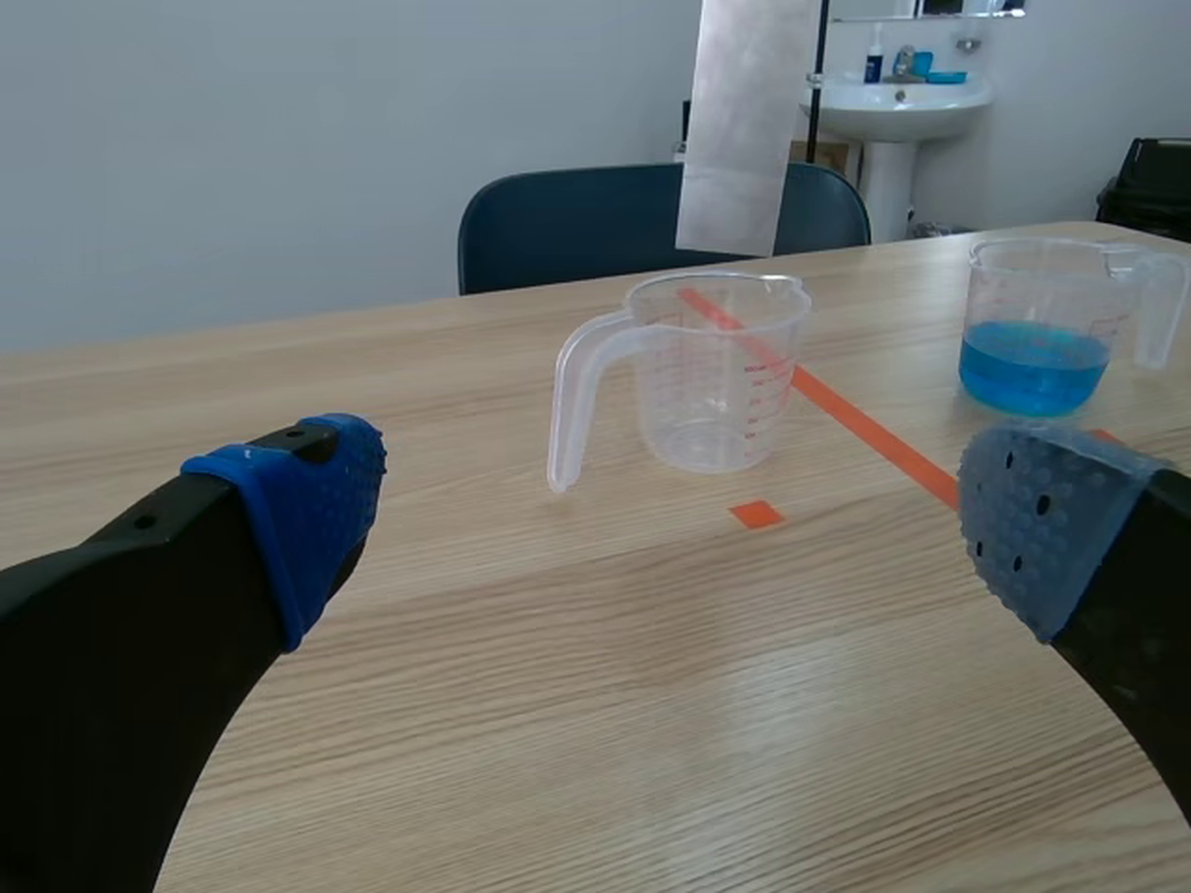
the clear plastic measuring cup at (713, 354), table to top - 0.090 m
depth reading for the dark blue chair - 0.753 m
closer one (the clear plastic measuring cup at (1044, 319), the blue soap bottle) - The clear plastic measuring cup
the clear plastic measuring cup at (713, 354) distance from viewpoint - 0.330 m
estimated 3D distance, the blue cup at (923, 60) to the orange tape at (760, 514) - 2.407 m
